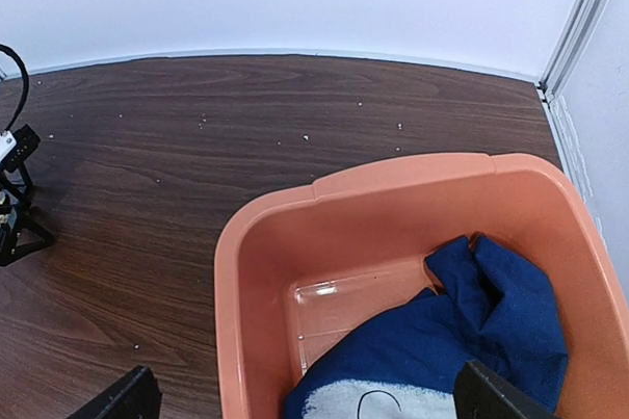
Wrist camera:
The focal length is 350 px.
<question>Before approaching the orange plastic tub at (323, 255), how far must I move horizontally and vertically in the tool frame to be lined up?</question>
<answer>1.5 centimeters right, 6.9 centimeters down</answer>
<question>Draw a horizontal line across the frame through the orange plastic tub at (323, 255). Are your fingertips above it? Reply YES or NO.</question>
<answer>NO</answer>
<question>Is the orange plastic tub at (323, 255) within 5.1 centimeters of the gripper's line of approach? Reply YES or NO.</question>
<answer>NO</answer>
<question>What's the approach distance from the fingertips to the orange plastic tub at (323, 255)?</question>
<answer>About 18.4 centimeters</answer>
